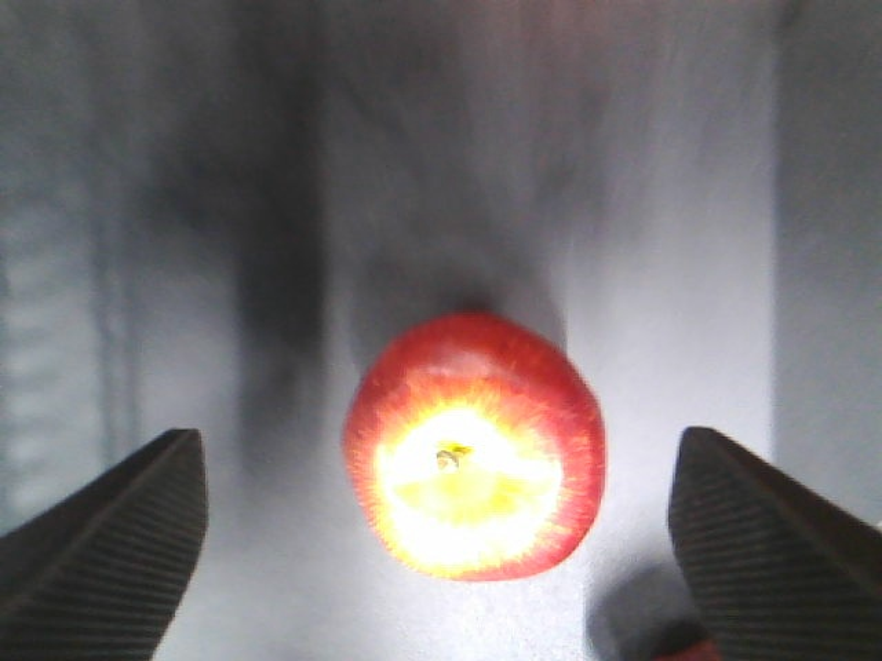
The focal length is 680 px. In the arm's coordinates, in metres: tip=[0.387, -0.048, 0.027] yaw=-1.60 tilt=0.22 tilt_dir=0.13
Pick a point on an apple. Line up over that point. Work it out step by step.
Apple: pixel (472, 444)
Spot straight below the gripper: (452, 403)
Gap right in the image ≈ 0.005 m
Gap up in the image ≈ -0.009 m
Image right, in the arm's axes = (cos(yaw), sin(yaw)) = (cos(-1.60), sin(-1.60)) = (-0.029, -1.000)
Image up, in the arm's axes = (-sin(yaw), cos(yaw)) = (1.000, -0.029)
Move = gap right × image right + gap up × image up = 0.005 × (-0.029, -1.000) + (-0.009) × (1.000, -0.029) = (-0.009, -0.005) m
Goal = tip + move = (0.387, -0.048) + (-0.009, -0.005) = (0.378, -0.053) m
Distance to move = √((-0.009)² + (-0.005)²) = 0.010 m
Lined up before moving (within 0.02 m)? 0.010 < 0.02, so yes
